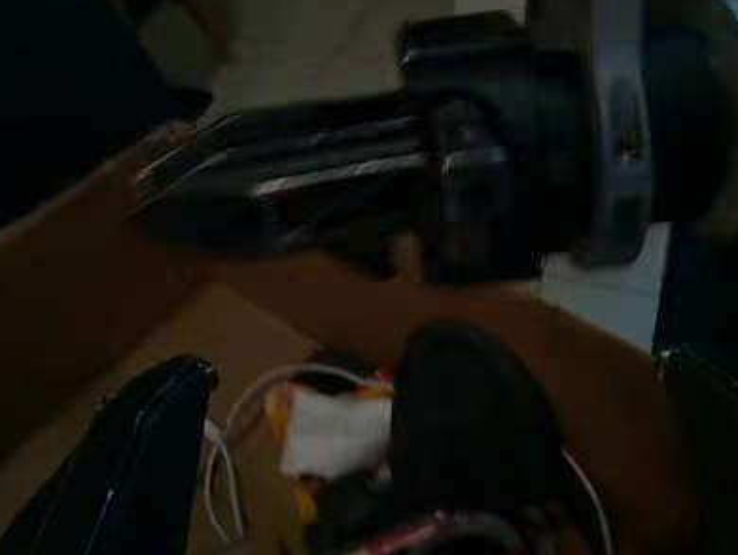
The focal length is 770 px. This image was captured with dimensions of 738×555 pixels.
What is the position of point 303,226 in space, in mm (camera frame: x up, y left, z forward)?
(11, 14, 170)

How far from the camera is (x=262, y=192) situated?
16.2 centimetres

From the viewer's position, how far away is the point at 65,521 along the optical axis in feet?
0.243

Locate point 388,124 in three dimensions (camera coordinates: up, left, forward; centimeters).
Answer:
(3.5, -0.5, 17.3)

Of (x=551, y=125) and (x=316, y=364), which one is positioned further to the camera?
(x=316, y=364)

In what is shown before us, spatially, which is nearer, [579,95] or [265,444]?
[579,95]

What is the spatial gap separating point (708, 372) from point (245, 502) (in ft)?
1.626

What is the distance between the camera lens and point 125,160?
576 mm

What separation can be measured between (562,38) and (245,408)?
47.5 cm

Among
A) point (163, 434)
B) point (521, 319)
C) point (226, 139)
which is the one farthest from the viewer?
point (521, 319)

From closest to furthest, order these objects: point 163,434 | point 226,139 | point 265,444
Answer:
point 163,434, point 226,139, point 265,444

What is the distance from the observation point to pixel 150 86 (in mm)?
602

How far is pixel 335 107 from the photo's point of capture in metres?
0.176

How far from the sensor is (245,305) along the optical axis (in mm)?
674

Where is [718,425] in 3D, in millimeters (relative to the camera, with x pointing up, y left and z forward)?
(-18, -43, 96)

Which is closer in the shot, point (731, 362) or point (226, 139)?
point (731, 362)

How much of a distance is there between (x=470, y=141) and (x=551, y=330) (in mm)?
313

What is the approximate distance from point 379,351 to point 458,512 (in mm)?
152

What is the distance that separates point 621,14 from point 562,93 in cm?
2.0

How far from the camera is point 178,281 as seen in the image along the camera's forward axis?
2.194 feet

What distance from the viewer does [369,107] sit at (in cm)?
17.6

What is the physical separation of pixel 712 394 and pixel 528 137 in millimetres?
87

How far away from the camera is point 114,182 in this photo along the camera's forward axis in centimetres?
57.3
